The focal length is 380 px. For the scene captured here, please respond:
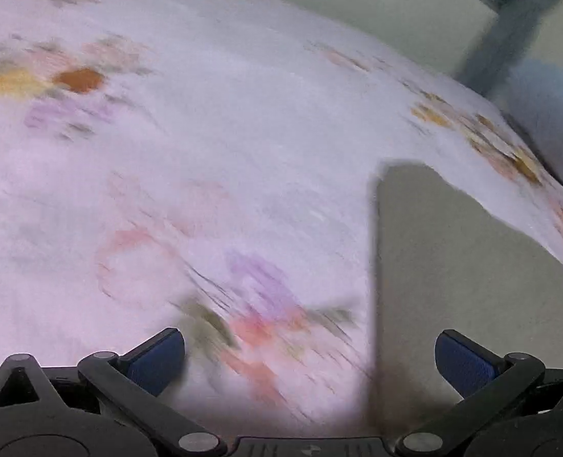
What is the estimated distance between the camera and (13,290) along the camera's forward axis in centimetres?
16.1

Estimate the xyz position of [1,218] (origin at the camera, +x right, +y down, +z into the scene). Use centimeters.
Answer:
(-17.1, -0.8, 18.8)

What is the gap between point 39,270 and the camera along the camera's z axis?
177 millimetres

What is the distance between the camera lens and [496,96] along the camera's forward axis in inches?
61.99

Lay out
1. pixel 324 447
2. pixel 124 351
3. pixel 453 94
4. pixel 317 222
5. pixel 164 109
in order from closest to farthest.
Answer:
pixel 324 447 < pixel 124 351 < pixel 317 222 < pixel 164 109 < pixel 453 94

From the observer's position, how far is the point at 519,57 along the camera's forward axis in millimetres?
1444

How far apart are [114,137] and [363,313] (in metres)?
0.232

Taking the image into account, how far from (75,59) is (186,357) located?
0.359m

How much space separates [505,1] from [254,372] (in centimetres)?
203.1

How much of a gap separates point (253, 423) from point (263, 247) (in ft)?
0.386

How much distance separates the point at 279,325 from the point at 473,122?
2.725ft

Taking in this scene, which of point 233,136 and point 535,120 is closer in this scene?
point 233,136

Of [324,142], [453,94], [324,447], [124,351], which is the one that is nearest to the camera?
[324,447]

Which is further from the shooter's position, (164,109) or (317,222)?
(164,109)

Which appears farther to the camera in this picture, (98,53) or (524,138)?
(524,138)

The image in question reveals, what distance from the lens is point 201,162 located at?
29.9 cm

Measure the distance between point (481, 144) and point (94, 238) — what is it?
29.29 inches

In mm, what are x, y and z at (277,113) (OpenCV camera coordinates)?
(-6, -127, 413)

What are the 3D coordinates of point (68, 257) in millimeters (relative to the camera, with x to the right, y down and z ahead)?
(-120, 15, 190)

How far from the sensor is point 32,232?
0.192m

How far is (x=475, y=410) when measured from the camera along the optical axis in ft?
0.221

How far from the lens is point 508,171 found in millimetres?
658

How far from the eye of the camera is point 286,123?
40.3cm
